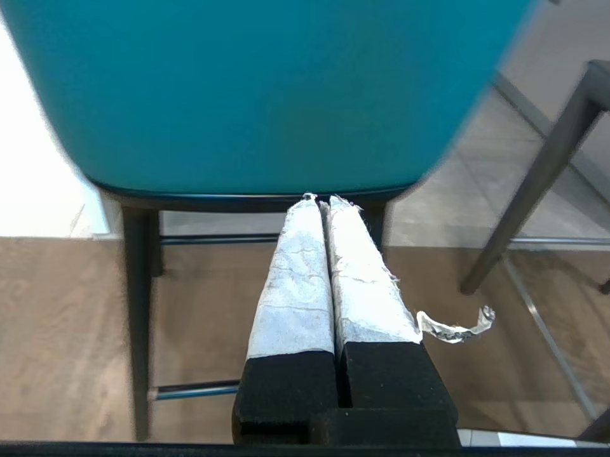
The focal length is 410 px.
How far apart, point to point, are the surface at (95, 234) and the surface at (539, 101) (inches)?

roughly 64.5 in

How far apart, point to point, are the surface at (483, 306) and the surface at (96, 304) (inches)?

roughly 35.2 in

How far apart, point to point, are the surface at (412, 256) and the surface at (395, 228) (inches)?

roughly 4.1 in

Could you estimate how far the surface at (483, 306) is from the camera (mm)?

Its depth is about 1010 mm.

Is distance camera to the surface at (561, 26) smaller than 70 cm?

No.

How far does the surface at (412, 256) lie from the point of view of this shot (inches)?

Somewhere near 43.7 in.

